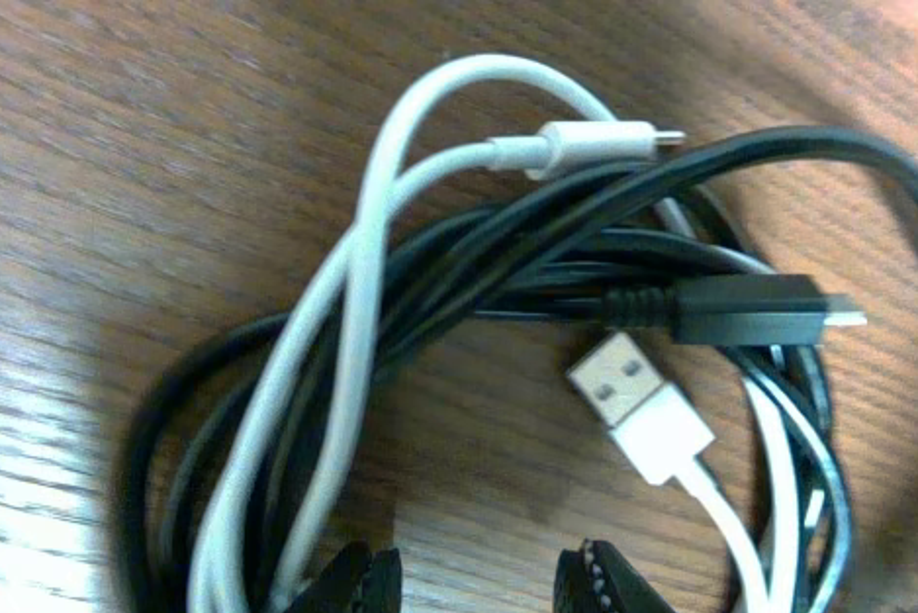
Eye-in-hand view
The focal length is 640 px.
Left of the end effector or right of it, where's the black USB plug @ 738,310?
Right.

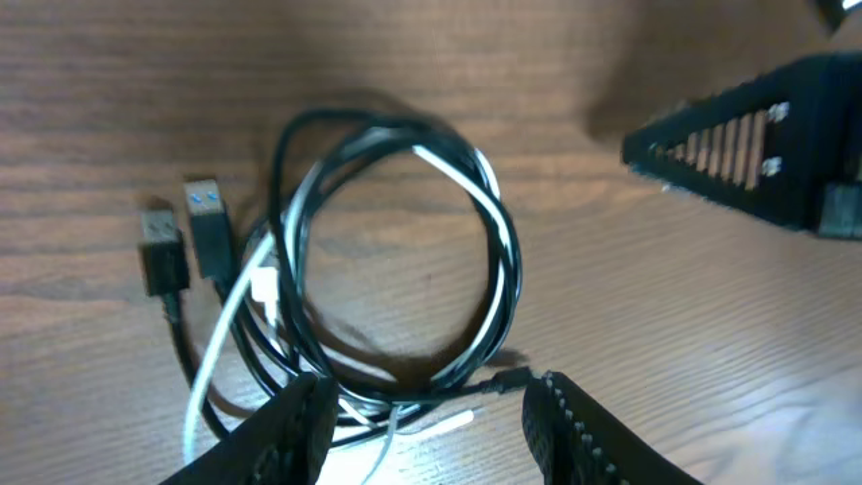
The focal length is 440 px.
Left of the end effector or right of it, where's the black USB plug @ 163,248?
Left.

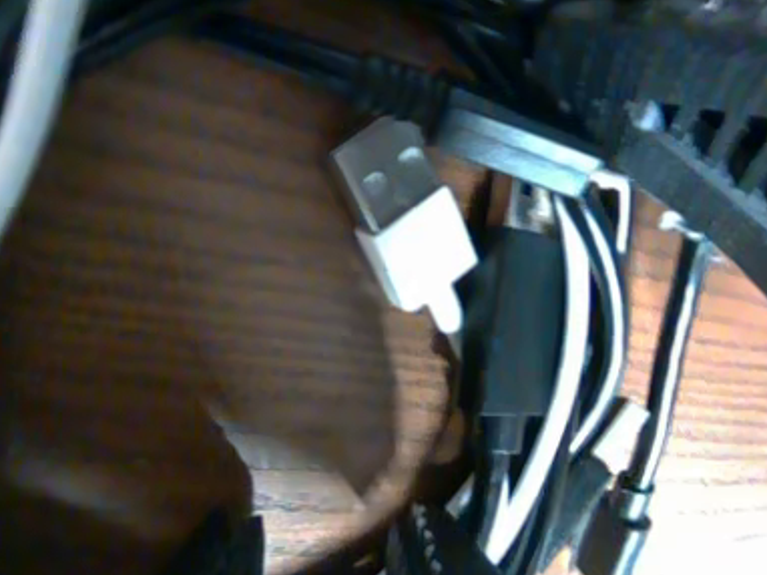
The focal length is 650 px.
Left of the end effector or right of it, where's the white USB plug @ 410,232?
Right.

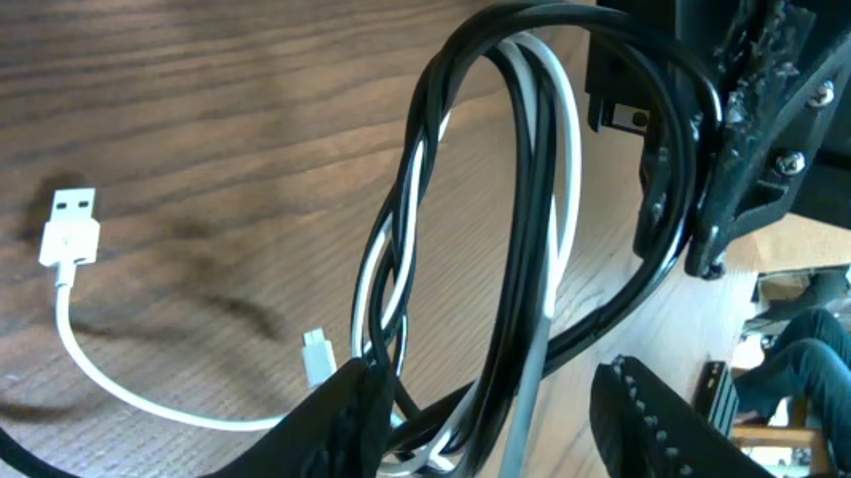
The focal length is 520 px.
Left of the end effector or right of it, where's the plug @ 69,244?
Left.

